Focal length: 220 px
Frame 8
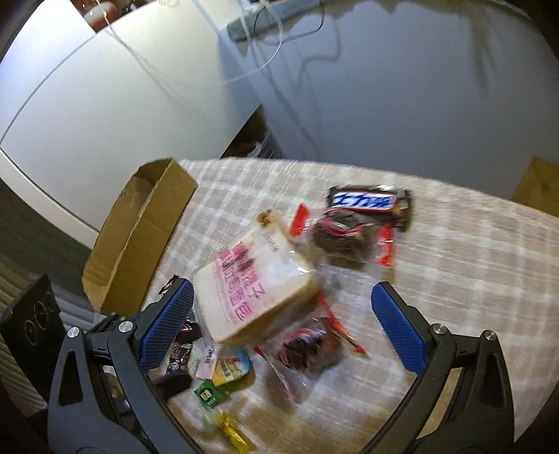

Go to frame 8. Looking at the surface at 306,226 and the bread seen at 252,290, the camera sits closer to the bread seen at 252,290.
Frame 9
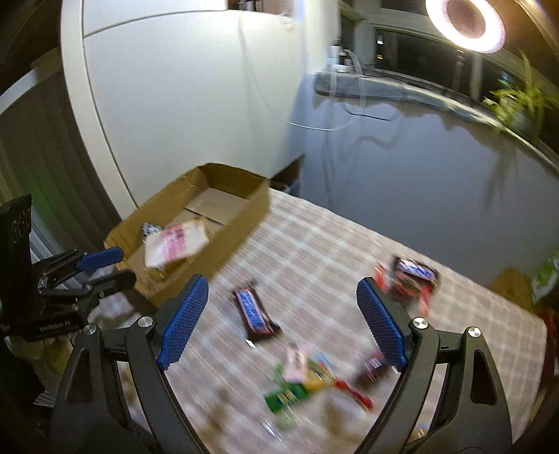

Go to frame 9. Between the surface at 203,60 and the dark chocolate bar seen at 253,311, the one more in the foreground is the dark chocolate bar seen at 253,311.
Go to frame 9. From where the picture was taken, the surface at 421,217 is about 25.7 in away.
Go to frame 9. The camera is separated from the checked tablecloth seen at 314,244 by 12.7 in.
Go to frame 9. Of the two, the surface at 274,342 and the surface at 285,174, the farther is the surface at 285,174.
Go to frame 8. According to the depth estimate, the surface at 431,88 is 14.4 in from the camera.
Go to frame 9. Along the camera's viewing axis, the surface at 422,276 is 9.5 in out.
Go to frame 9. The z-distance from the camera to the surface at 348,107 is 23.5 in.
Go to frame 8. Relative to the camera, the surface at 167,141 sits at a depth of 17.8 in.
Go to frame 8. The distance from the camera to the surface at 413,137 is 20.9 in.
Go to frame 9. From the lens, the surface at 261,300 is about 10.3 in away.
